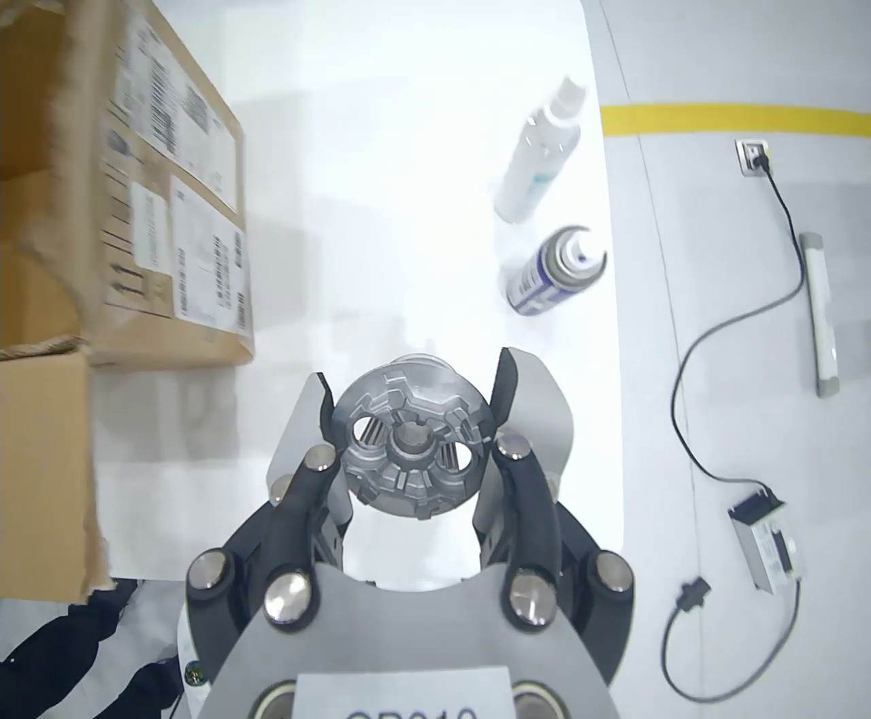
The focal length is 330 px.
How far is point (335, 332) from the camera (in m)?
0.310
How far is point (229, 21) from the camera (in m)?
0.319
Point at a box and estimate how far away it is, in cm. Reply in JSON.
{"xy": [171, 199], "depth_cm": 21.5}
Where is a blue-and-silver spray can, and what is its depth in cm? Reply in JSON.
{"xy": [556, 271], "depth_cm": 21.6}
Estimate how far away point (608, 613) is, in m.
0.062
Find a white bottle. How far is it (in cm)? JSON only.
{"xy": [541, 159], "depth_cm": 21.9}
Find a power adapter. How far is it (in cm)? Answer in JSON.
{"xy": [764, 537], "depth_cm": 77.0}
